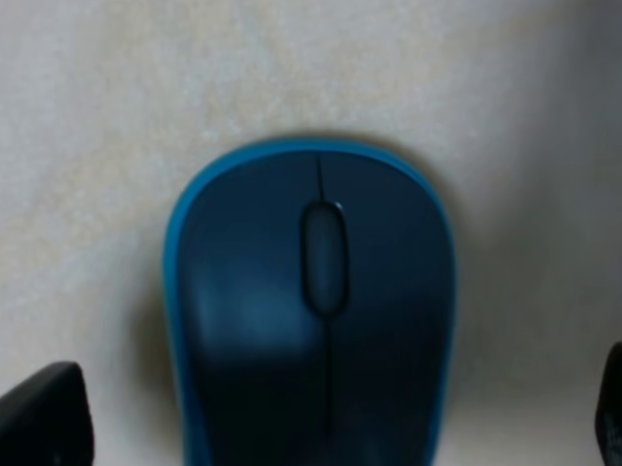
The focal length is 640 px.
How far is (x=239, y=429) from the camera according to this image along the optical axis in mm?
135

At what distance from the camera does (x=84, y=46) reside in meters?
0.130

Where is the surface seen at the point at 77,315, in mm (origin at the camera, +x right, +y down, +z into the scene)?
(-53, 19, 148)

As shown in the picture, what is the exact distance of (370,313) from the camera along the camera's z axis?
0.446 feet

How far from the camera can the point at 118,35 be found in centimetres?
13.0

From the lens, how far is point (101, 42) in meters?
0.130

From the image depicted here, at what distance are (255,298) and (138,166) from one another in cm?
3.9

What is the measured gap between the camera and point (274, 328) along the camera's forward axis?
131 millimetres

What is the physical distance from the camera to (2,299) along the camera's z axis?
5.66 inches

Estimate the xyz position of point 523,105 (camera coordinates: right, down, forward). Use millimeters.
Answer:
(49, -29, 147)

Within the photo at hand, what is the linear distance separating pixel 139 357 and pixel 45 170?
0.159 feet

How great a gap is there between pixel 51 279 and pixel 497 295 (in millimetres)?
107

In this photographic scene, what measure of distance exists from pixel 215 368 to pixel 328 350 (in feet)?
0.078

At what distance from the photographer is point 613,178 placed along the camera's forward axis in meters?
0.156

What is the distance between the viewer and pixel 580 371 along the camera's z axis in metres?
0.174

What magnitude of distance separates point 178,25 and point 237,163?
0.030m

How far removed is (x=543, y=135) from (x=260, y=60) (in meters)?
0.068

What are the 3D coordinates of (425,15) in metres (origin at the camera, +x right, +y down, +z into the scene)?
(0.024, -0.047, 0.138)
